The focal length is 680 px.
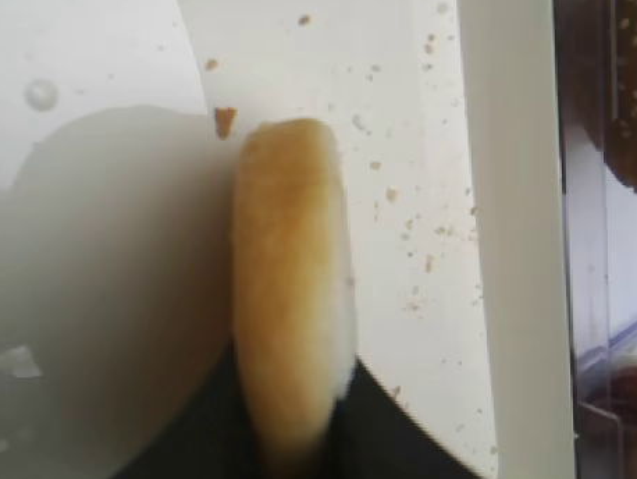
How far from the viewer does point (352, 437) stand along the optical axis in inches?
3.22

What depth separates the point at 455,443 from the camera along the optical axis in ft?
0.74

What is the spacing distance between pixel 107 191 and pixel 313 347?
0.07m

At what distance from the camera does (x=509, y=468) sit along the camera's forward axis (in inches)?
9.48

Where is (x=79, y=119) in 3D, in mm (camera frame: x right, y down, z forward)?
(-47, -24, 131)

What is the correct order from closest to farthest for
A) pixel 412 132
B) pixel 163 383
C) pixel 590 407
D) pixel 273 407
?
pixel 273 407 → pixel 163 383 → pixel 412 132 → pixel 590 407

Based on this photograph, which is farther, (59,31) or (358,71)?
(358,71)

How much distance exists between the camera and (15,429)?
0.14m

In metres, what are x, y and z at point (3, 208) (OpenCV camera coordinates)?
(-0.059, -0.006, 0.126)

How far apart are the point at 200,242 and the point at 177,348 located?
0.081 feet

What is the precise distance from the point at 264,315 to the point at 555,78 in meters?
0.13

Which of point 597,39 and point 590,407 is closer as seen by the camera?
point 597,39

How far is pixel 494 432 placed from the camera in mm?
236

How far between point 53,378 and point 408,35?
0.12 metres

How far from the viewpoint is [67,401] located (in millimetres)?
141

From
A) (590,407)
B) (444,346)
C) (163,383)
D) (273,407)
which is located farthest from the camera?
(590,407)

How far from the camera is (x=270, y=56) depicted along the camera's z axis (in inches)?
6.10

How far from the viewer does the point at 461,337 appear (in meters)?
0.22

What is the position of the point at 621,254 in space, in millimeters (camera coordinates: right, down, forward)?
(115, 5, 267)

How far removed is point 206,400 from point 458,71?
135 mm

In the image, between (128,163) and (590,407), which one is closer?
(128,163)

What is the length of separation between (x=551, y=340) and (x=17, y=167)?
159mm

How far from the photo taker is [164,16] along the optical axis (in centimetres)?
13.8
